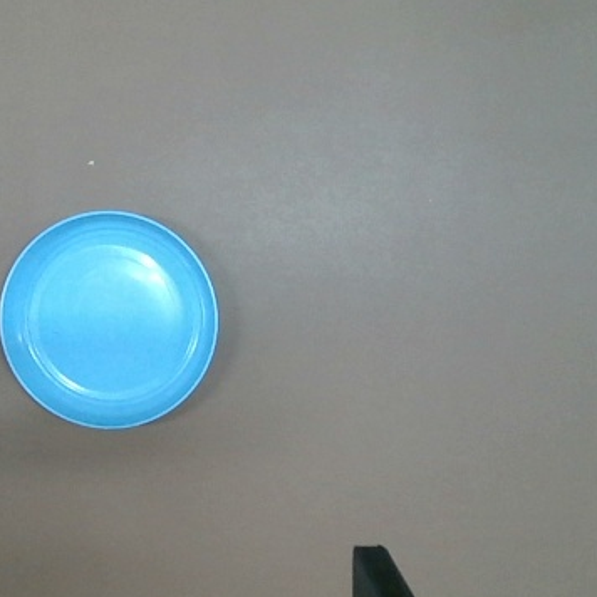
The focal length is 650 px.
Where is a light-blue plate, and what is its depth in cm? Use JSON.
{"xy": [109, 319], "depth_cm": 59.7}
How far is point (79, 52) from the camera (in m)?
0.58
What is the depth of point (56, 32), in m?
0.58
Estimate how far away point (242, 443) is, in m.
0.62
